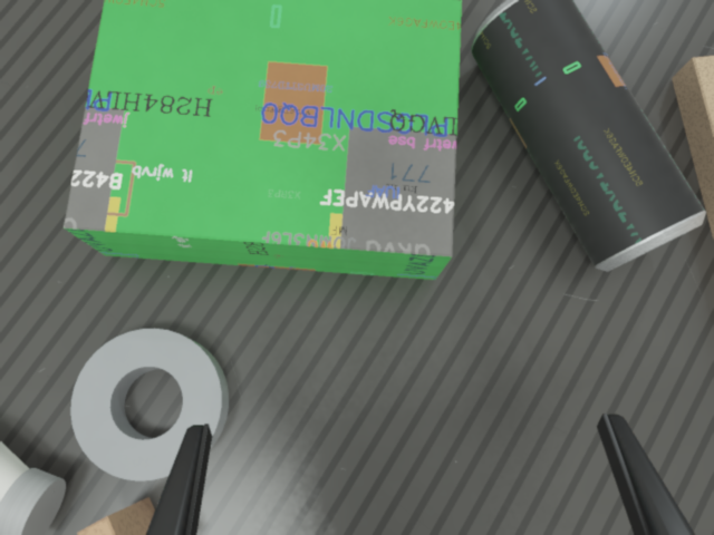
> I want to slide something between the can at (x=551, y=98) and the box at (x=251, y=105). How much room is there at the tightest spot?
~1.0 cm
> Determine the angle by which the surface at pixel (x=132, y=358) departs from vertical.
~90 degrees
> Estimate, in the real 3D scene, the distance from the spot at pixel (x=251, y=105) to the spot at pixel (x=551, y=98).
~13.6 cm
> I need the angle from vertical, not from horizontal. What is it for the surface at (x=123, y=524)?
~0 degrees
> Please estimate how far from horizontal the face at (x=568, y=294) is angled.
~0 degrees
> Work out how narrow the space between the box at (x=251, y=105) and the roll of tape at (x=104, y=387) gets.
~3.6 cm
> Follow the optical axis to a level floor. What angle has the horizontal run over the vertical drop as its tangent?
~13 degrees
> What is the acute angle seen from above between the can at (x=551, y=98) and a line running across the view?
~64 degrees
